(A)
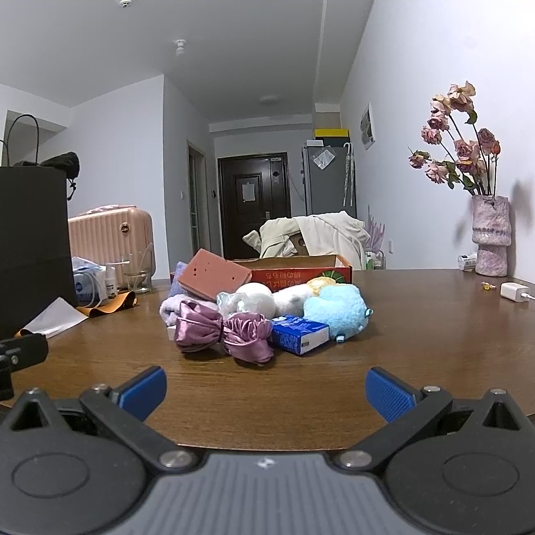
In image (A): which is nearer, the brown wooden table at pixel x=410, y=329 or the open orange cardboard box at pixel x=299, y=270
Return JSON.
{"answer": "brown wooden table"}

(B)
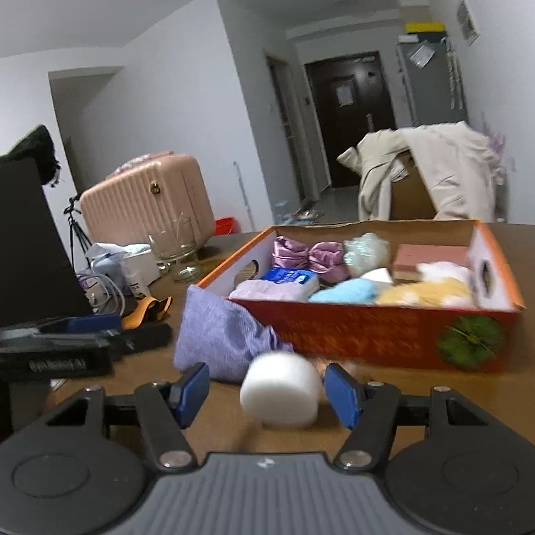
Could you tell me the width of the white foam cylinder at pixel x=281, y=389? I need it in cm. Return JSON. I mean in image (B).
{"answer_cm": 5.9}

